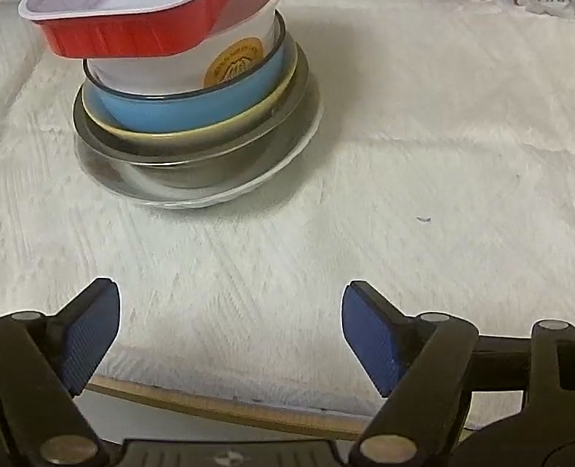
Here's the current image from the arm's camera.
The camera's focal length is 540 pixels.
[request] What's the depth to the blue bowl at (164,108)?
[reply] It's 31 centimeters away.
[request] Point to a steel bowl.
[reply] (179,173)
